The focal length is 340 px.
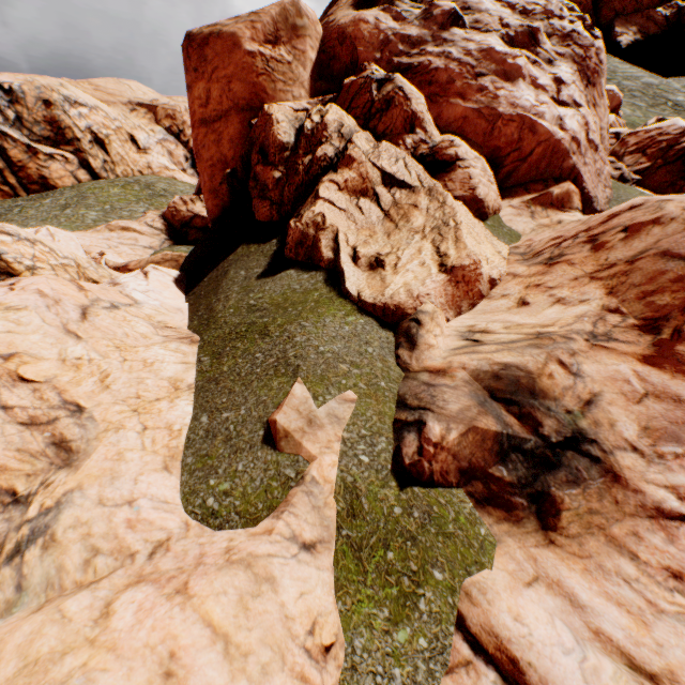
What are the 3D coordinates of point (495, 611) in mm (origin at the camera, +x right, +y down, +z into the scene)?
(1169, 2063, 2625)

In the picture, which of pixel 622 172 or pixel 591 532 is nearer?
pixel 591 532

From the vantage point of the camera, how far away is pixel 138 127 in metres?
61.0

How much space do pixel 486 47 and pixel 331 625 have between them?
12.3m

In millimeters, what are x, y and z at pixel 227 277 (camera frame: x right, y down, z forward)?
(-2157, -1214, 6422)

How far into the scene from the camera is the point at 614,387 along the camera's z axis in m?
3.82

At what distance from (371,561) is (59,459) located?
305cm

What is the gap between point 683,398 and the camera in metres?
3.49

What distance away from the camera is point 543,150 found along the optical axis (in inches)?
331

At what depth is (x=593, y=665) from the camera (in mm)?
2268

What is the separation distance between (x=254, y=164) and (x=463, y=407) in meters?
6.78

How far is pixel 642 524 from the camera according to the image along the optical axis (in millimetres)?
3004

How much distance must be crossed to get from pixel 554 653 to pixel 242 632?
2110 mm

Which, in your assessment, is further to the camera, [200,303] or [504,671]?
[200,303]

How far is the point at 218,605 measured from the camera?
222 cm

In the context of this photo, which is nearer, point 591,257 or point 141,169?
point 591,257

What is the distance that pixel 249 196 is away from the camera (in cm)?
823

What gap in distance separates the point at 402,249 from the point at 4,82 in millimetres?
65954

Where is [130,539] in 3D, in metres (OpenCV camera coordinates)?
(-1.76, 1.63, 2.83)

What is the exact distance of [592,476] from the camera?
3.31 m

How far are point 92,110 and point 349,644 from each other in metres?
70.9

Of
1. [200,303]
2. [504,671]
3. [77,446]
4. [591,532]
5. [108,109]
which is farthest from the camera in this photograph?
[108,109]

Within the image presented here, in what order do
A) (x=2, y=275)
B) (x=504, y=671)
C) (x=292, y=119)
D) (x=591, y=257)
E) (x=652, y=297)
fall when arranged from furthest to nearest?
1. (x=2, y=275)
2. (x=292, y=119)
3. (x=591, y=257)
4. (x=652, y=297)
5. (x=504, y=671)
